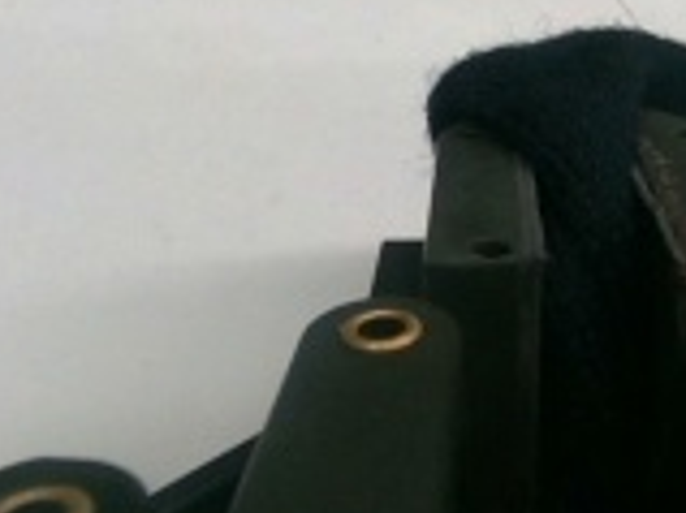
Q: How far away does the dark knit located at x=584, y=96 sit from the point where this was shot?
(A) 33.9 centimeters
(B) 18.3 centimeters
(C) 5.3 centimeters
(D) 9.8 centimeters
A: (D)
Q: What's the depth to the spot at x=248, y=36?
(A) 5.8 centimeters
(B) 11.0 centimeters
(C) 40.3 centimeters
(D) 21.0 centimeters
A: (D)
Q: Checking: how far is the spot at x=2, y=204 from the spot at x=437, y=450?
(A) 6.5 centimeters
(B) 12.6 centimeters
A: (B)
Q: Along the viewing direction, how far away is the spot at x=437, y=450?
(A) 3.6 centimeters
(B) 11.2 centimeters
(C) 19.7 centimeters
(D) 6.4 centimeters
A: (D)
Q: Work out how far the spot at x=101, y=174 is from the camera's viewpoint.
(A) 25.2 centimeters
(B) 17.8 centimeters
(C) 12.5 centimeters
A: (B)
